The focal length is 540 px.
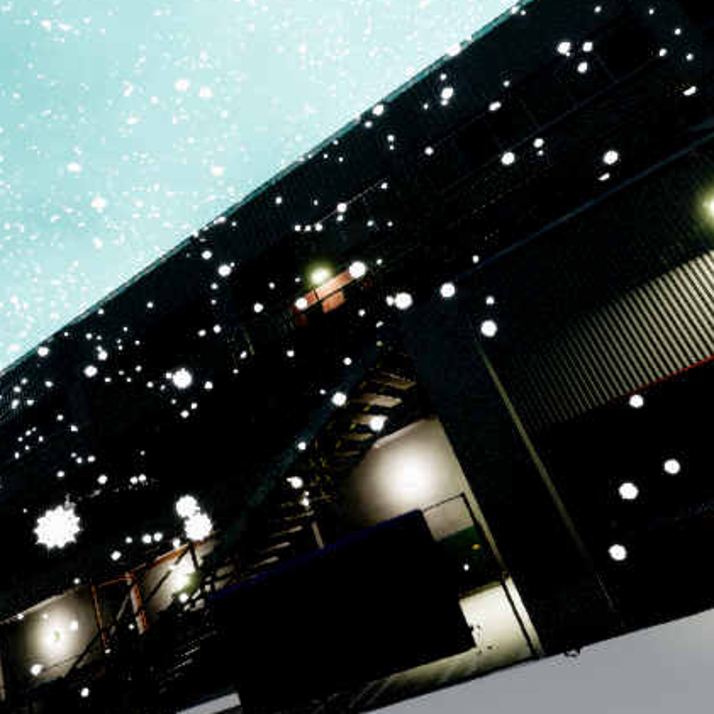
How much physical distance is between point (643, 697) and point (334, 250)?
15840mm

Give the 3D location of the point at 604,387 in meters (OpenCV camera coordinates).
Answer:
(3.25, 0.39, 7.20)

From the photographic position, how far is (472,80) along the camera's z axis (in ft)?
56.8

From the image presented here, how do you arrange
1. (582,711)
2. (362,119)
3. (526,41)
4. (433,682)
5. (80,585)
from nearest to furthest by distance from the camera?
(582,711) < (433,682) < (526,41) < (362,119) < (80,585)

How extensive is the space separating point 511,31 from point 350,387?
14.3 meters

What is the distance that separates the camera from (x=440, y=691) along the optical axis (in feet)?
22.7

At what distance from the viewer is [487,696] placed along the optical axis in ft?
20.0

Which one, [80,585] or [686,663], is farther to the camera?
[80,585]

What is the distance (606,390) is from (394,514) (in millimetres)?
10338

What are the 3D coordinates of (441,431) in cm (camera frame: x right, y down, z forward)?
(248, 218, 1610)

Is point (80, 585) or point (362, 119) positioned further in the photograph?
point (80, 585)

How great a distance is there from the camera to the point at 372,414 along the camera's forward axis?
1061 cm

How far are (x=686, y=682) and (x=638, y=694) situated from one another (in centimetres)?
39

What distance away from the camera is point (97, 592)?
2064cm

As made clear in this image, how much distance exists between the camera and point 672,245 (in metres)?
7.11

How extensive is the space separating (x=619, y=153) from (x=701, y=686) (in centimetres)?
1093

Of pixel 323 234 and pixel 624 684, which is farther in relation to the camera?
pixel 323 234

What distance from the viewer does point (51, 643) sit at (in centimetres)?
2123

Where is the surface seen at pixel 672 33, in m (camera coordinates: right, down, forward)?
(8.57, -8.85, 14.87)

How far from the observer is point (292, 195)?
1955 cm

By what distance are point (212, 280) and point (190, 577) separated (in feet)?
42.2

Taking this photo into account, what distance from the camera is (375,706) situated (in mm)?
7720

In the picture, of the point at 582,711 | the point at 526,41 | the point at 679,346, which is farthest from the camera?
the point at 526,41
